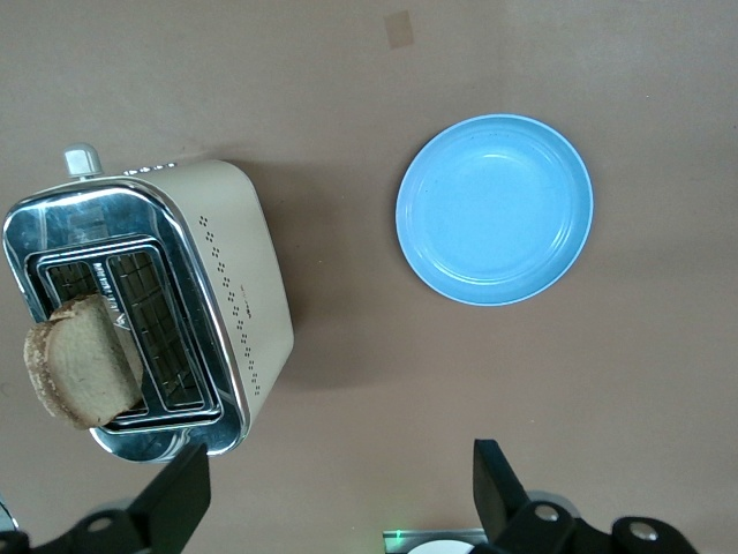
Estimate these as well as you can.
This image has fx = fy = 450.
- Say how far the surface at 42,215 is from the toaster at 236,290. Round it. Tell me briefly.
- The straight-line distance between the surface at 42,215 and the toaster at 236,290 is 15 cm.
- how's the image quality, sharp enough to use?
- Yes, it's reasonably sharp and evenly lit, with soft shadows and some glare on the shiny surfaces.
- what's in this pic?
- A cream and chrome toaster with a slice of bread sticking out of one slot, a round blue plate to its right on a plain brownish-grey surface, and black gripper parts along the bottom edge.
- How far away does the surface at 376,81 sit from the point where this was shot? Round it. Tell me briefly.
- The distance from the camera to the surface at 376,81 is 45 cm.
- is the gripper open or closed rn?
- It's open, with the two black fingers spread well apart.
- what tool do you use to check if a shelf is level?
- A spirit level
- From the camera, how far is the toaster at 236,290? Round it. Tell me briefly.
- Measured from the camera, the toaster at 236,290 is 39 cm away.
